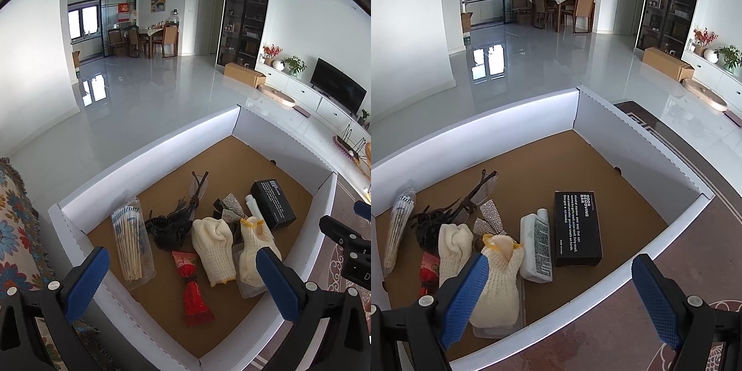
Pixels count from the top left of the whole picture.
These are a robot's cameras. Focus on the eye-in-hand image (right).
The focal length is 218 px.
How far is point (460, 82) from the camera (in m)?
1.770
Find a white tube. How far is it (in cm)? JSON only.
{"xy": [537, 248], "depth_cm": 25.1}
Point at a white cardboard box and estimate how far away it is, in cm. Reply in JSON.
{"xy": [470, 153], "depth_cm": 35.1}
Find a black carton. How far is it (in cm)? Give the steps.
Location: (578, 227)
Opposite edges: (553, 229), (599, 228)
Apparent size = √((599 - 553)² + (229 - 228)²) = 46 px
Real size ≈ 5.8 cm
Distance from the camera = focal length × real size / apparent size = 218 × 5.8 / 46 = 27.5 cm
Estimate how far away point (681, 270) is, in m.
0.272
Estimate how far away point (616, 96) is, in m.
1.672
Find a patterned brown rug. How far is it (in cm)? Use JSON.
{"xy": [625, 343], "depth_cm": 21.5}
